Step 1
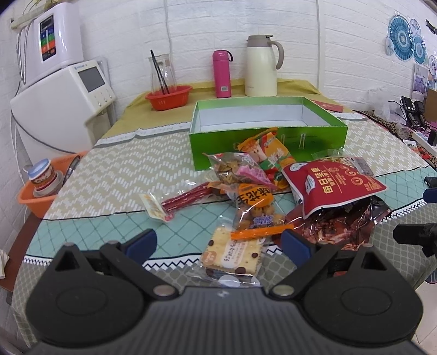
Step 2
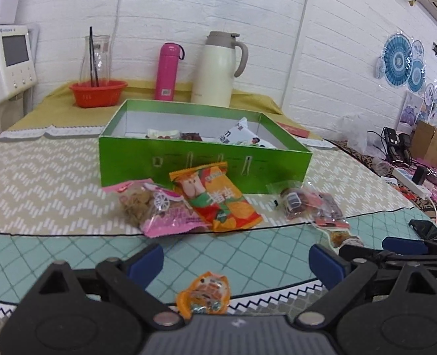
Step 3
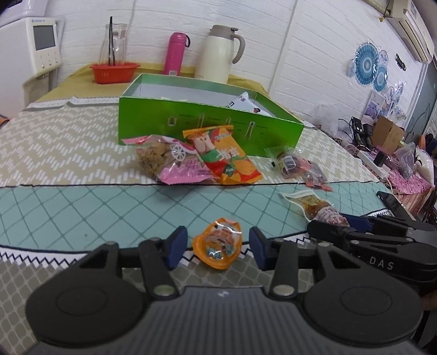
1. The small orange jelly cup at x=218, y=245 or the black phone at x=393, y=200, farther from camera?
The black phone.
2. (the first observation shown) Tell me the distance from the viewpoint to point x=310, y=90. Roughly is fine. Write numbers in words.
Thirty-two inches.
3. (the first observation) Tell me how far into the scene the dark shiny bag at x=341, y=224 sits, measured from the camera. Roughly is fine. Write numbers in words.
Eight inches.
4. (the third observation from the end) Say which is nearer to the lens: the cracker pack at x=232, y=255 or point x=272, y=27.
The cracker pack at x=232, y=255.
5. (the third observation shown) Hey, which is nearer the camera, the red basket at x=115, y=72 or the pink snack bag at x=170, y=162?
The pink snack bag.
